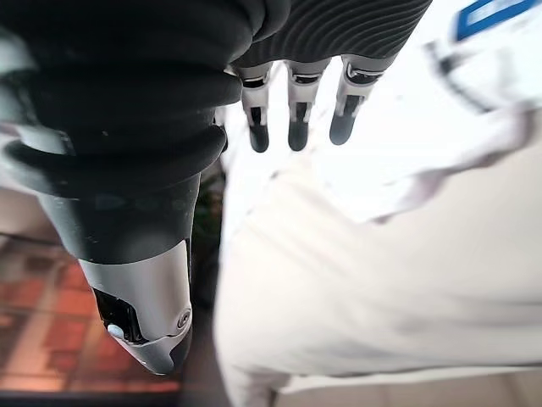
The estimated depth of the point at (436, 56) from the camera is 31.5 cm.
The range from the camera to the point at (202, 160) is 6.7 cm.
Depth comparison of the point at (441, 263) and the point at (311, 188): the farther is the point at (311, 188).
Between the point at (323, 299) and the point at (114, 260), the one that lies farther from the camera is the point at (323, 299).
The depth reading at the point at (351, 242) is 41.0 cm.
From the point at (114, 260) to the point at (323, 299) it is 43.4 cm.
